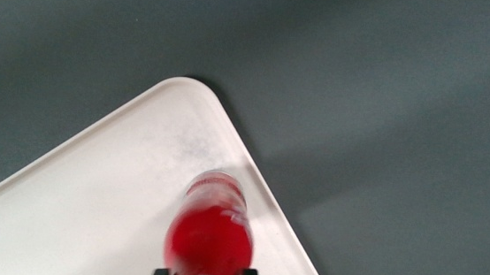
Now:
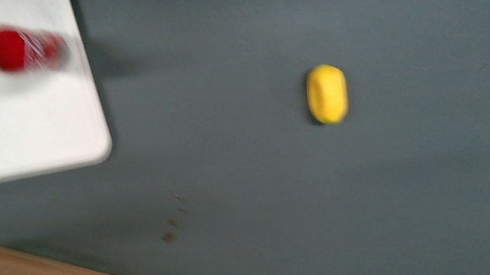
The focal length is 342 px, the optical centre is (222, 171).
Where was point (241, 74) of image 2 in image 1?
out of view
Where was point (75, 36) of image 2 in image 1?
[247, 164]
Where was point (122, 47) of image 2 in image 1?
[318, 156]
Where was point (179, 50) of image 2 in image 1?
[408, 131]
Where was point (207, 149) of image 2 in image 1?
[488, 266]
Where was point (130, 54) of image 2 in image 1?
[333, 163]
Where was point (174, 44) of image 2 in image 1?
[399, 124]
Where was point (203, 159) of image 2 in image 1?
out of view
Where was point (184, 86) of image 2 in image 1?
[429, 181]
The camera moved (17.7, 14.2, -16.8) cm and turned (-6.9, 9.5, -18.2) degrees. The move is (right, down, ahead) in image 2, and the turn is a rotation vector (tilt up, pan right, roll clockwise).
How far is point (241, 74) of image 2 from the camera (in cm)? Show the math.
Same point in image 1: out of view, so can't triangulate
Estimated depth ≈ 48.8 cm
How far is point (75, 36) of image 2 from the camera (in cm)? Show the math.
Same point in image 1: (247, 164)
Lens distortion: small
Corrected for the turn = (247, 164) rotated by (6.9, -9.5, 18.2) degrees = (199, 122)
Disparity in x = 199 − 75 = 124 px
Pixels from centre = 199 − 222 = -23 px
Depth = (focal length × move right − pixels from centre × move ahead) / disparity = (342 × 17.7 − (-23) × (-16.8)) / 124 = (6053.4 − 386.4) / 124 = 5667 / 124 = 45.7 cm
